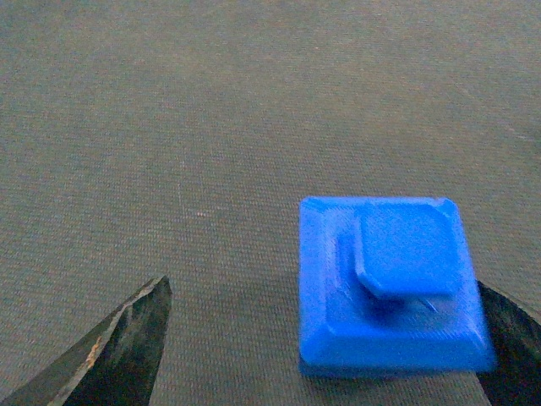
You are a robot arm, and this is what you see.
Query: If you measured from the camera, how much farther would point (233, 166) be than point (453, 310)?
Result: 12.3 cm.
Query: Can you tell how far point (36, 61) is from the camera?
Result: 25.6 cm.
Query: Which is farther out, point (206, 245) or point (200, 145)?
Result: Point (200, 145).
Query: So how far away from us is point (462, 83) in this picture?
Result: 23.1 cm.
